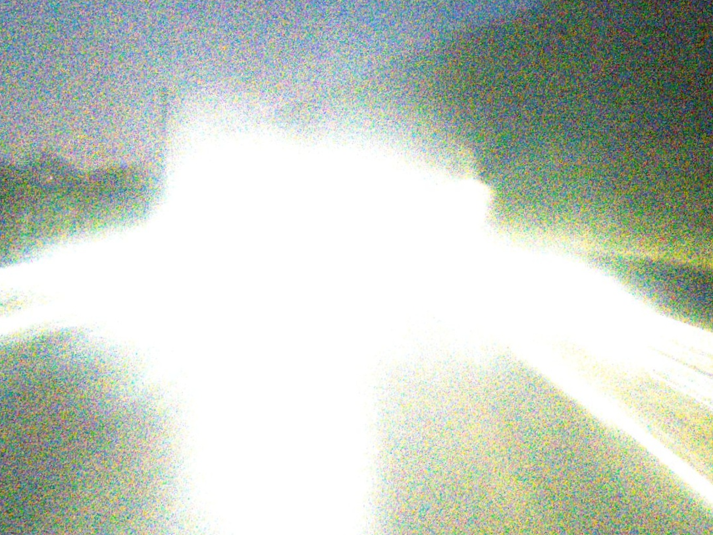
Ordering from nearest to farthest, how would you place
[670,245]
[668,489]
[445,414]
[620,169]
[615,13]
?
1. [668,489]
2. [445,414]
3. [670,245]
4. [620,169]
5. [615,13]

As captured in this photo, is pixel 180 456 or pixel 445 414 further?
pixel 445 414

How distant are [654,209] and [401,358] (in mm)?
15294

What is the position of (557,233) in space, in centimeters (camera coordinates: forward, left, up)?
(3428, -657, 105)

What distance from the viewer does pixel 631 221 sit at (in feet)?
88.7

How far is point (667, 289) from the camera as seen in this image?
17.1 metres

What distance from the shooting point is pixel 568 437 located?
762 centimetres

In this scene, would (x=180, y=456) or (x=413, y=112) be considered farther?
(x=413, y=112)

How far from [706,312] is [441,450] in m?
7.84

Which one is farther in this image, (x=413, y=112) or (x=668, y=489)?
(x=413, y=112)

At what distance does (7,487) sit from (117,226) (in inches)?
957

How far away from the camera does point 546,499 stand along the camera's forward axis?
6183mm

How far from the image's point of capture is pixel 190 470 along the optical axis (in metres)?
6.80

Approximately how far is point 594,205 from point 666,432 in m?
28.0

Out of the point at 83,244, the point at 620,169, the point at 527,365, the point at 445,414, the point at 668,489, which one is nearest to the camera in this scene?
the point at 668,489

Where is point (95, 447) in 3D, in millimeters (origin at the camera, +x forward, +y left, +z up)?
(7391, 1760, -1161)

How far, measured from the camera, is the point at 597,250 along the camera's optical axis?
2603 cm

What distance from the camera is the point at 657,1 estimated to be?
48.6 metres

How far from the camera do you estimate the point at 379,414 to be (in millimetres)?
8786

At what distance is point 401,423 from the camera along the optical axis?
836 centimetres

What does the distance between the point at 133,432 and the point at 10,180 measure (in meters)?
14.5

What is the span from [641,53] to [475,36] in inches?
675

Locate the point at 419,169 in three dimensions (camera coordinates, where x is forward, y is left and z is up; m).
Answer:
(39.75, -2.38, 3.50)
